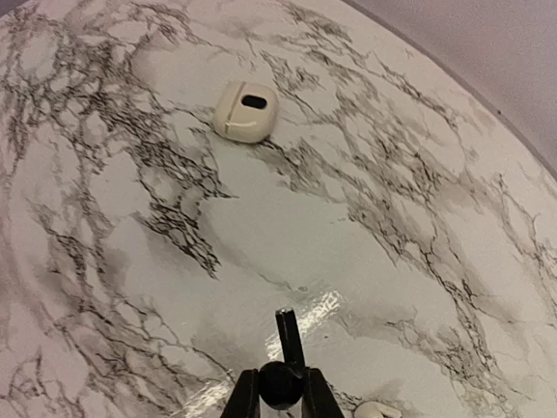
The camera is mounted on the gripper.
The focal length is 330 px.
Tell me how wide the charging case located at (246, 109) is. Reply in plain English. The true width of the charging case located at (246, 109) is 4.6 cm.
